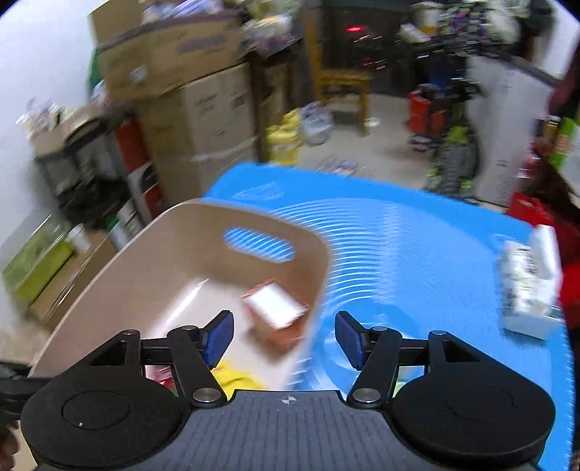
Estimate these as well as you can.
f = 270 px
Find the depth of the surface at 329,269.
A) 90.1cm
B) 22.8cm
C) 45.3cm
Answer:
B
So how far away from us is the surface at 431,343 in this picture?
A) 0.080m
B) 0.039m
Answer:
A
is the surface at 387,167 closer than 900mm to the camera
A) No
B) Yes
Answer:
A
